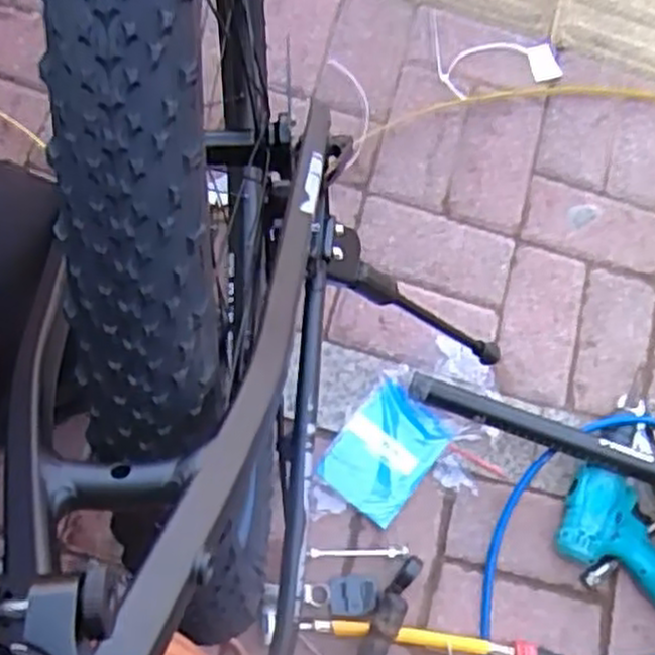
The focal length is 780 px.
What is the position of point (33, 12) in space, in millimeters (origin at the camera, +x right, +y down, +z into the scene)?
(-374, -401, 982)

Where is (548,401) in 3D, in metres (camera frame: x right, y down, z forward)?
(0.262, 0.087, 0.923)

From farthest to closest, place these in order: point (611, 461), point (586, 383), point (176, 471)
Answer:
point (586, 383) → point (611, 461) → point (176, 471)

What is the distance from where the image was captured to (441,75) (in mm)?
1008

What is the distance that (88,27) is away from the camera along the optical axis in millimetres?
247

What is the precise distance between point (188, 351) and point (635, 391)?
2.517 ft

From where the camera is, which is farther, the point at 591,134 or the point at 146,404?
the point at 591,134

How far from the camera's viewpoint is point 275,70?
1.014m

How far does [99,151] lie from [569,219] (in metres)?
0.822

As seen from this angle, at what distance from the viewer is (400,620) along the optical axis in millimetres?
806

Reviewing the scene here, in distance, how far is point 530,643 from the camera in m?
0.840

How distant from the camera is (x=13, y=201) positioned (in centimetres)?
40.3

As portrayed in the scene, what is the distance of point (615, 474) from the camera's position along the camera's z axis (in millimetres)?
857

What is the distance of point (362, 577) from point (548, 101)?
636 millimetres

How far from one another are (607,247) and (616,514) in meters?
0.331

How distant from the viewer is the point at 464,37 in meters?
1.016

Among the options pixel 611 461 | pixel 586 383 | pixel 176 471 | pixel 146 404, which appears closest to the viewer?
pixel 176 471

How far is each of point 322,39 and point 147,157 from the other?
32.31 inches

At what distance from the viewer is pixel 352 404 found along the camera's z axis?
906mm

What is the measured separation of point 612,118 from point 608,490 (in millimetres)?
480

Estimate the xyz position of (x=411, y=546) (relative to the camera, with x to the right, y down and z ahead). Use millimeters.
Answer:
(94, 245, 875)

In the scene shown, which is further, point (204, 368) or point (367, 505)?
point (367, 505)
